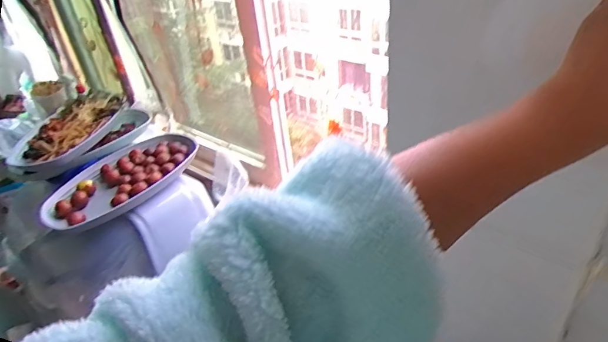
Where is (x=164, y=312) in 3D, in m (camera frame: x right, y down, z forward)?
(-0.070, 0.071, 0.215)

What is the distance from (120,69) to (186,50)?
0.18 metres

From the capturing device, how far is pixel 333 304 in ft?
0.80

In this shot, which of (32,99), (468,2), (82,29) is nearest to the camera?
(468,2)

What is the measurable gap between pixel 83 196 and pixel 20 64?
0.78 metres

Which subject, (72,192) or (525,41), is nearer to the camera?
(525,41)

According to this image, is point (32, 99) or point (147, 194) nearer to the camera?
point (147, 194)

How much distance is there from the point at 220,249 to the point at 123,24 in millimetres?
946

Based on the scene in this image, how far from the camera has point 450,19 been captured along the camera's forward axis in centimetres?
48.0

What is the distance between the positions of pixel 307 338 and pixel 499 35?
42.1 centimetres

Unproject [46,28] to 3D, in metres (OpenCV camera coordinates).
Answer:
(-0.682, -0.377, 1.130)

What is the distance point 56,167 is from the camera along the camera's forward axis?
2.589 ft

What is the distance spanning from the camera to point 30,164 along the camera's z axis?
2.459ft

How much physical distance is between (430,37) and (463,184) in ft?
0.87

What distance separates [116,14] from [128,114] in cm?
26.3

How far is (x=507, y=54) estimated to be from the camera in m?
0.51

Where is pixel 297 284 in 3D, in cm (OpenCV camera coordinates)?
(-0.3, 6.4, 24.0)

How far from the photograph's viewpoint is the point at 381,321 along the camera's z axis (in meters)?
0.24

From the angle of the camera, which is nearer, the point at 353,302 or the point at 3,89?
the point at 353,302

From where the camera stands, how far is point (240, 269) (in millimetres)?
225

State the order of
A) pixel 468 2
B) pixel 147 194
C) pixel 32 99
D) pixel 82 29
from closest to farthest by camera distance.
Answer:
pixel 468 2 → pixel 147 194 → pixel 82 29 → pixel 32 99

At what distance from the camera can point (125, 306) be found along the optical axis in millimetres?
220

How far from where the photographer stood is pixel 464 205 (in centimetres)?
27.9
